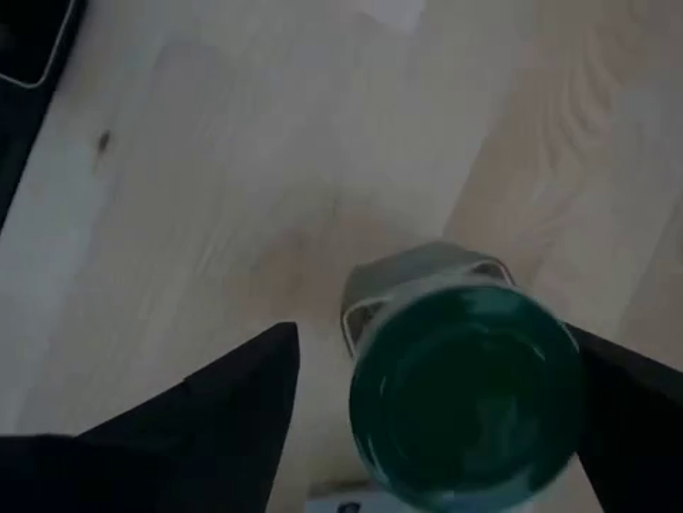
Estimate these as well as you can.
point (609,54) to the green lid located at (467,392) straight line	0.165 m.
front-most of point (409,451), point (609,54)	Point (409,451).
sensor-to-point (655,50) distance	0.174 m.
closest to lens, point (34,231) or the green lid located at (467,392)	The green lid located at (467,392).
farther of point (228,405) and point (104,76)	Point (104,76).
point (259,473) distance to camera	0.081 m.
